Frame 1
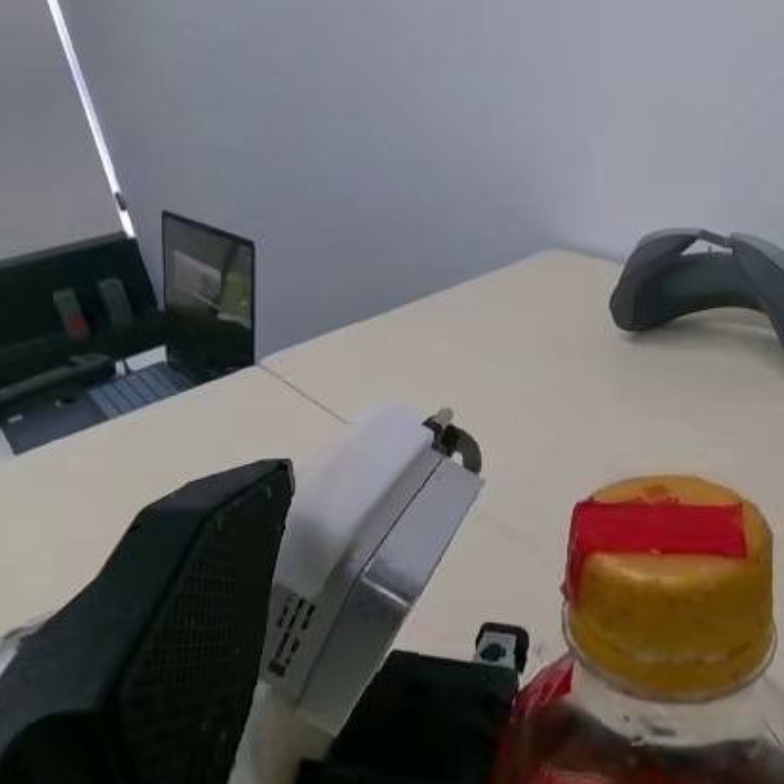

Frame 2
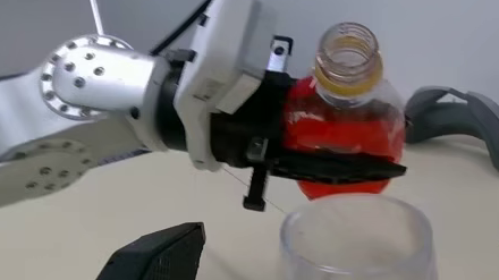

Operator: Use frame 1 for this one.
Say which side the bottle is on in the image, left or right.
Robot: right
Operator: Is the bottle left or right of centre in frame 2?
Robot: right
